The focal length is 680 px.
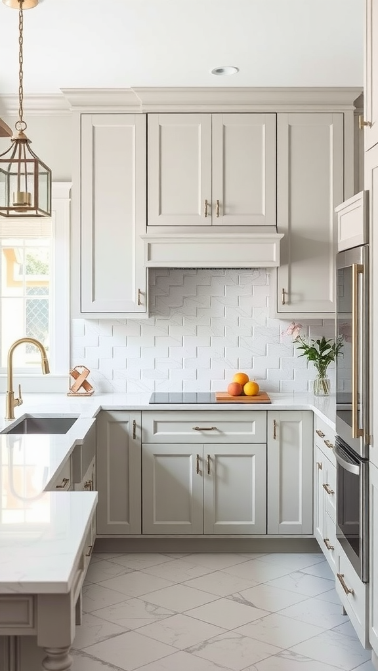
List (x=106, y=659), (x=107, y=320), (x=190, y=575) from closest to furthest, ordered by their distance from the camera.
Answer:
(x=106, y=659) → (x=190, y=575) → (x=107, y=320)

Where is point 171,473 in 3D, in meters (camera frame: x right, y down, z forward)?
(-0.10, 0.81, 4.00)

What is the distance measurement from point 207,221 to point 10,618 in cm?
303

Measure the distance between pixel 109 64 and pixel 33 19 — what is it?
67 cm

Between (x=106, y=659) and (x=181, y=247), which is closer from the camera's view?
(x=106, y=659)

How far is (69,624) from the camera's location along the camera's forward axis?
148cm

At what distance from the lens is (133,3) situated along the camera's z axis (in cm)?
294

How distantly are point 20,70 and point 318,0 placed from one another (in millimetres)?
1318

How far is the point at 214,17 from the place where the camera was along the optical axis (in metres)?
3.08

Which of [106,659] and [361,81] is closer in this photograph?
[106,659]

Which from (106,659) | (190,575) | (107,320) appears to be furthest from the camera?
(107,320)

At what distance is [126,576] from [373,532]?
1614 millimetres

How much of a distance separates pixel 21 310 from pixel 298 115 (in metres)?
2.18

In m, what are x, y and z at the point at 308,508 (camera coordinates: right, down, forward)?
(0.70, 1.02, 4.01)

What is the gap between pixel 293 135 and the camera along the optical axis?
416 centimetres

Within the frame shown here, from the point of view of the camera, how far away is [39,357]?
180 inches

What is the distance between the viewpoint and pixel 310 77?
3932mm

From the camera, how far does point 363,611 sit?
266cm

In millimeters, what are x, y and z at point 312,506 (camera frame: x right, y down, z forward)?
(723, 1005, 4008)

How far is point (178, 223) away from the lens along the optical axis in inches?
164

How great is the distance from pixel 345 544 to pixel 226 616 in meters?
0.70

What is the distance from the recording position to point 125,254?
13.8 feet
